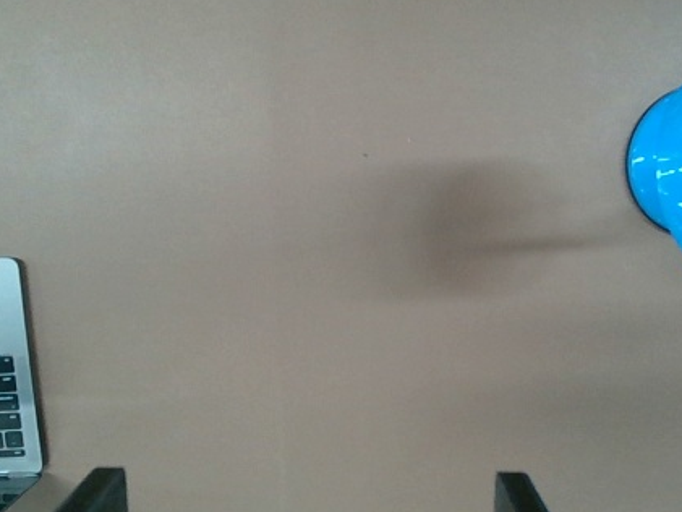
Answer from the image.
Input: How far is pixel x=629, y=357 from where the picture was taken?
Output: 59.0 centimeters, roughly.
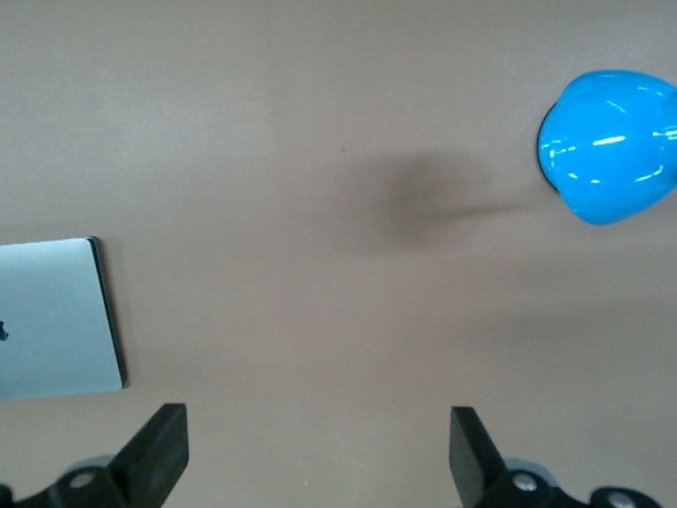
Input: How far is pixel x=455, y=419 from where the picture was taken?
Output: 13.8 centimeters, roughly.
